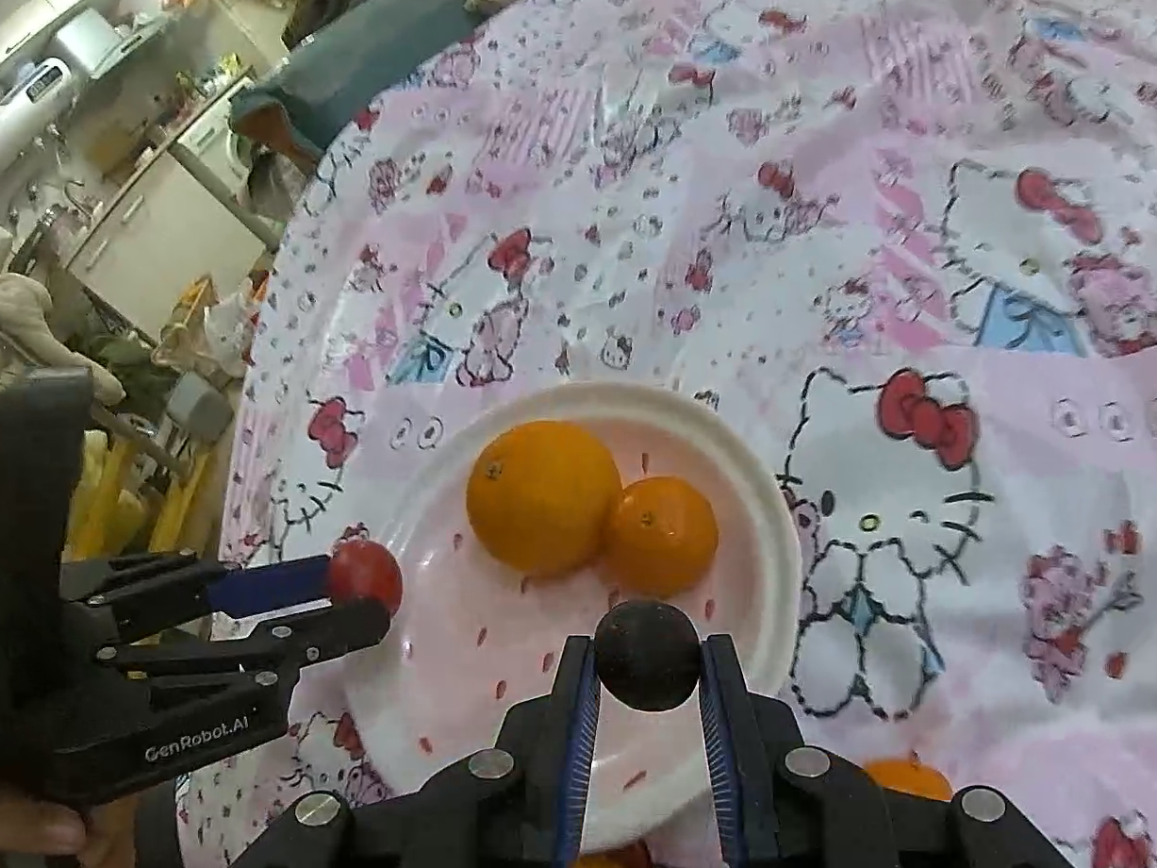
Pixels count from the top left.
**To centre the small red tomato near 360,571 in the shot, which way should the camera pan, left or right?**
left

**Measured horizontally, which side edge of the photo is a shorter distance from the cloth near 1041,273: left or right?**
right

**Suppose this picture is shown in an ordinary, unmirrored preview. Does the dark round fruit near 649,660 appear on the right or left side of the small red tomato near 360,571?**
right

